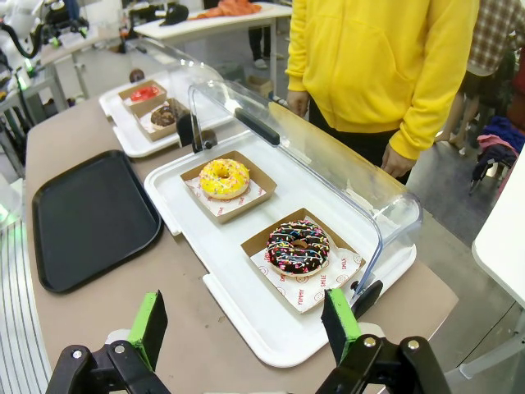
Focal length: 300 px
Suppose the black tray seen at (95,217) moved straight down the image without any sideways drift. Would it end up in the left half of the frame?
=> Yes
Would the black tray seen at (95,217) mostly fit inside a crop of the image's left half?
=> Yes
